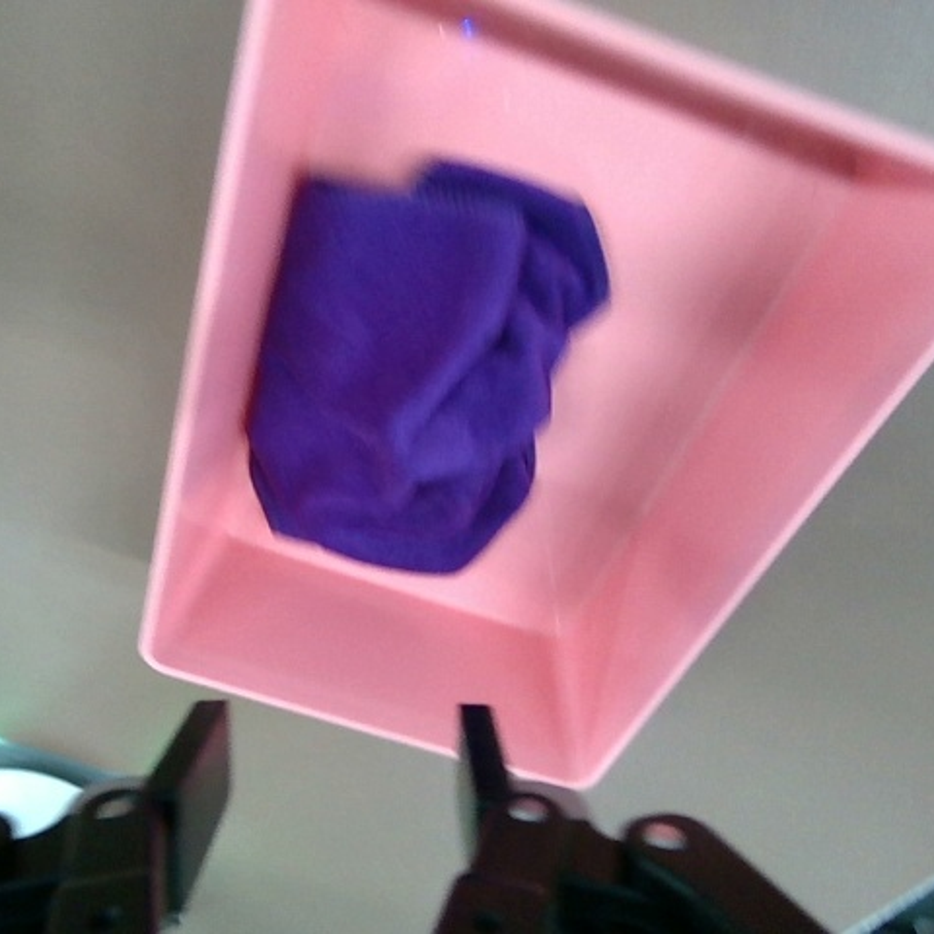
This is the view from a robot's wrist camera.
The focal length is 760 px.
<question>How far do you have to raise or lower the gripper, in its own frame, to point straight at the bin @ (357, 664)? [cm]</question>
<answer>7.9 cm down</answer>
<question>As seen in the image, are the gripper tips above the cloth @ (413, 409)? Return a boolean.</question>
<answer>false</answer>
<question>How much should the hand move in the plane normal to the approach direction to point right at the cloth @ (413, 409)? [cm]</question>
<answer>2.0 cm to the right, 6.5 cm up</answer>
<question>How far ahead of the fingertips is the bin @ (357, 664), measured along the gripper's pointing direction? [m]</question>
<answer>about 0.252 m</answer>
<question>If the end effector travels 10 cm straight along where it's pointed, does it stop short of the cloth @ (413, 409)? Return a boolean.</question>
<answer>true</answer>
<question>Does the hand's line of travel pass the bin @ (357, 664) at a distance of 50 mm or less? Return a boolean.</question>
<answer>false</answer>
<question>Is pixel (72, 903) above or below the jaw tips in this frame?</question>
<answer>below</answer>
